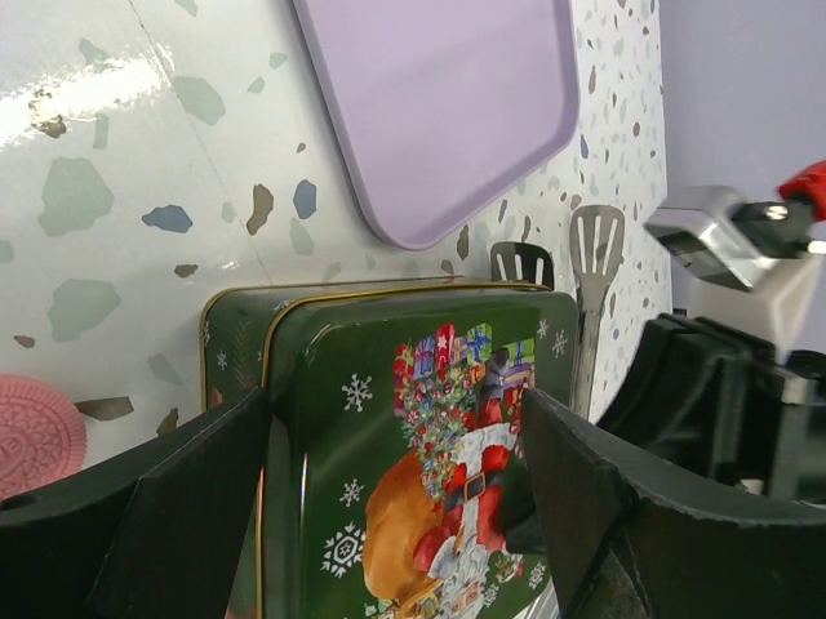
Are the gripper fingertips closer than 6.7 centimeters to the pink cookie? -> No.
